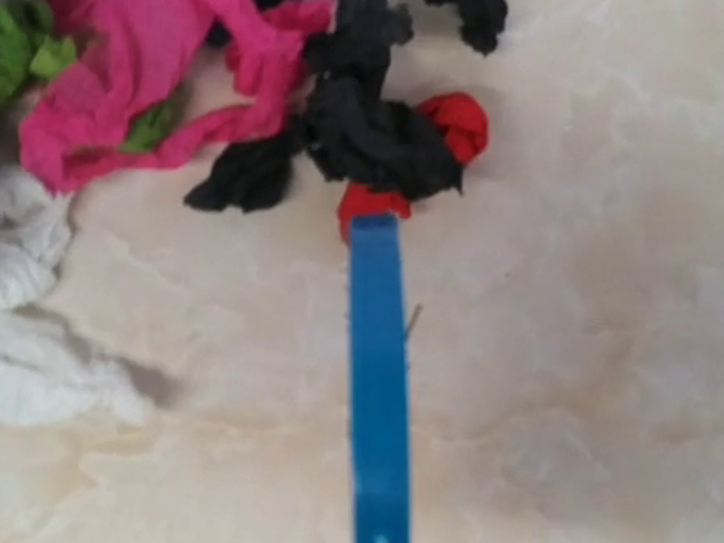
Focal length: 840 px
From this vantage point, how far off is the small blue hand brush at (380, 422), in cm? 14.2 cm.
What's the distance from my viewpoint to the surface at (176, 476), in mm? 251 mm.
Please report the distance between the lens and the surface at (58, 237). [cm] 26.1 cm.
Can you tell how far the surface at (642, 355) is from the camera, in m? 0.266 m.
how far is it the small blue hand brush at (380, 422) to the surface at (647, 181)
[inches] 7.0 in.
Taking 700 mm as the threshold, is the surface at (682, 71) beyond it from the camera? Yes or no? No.
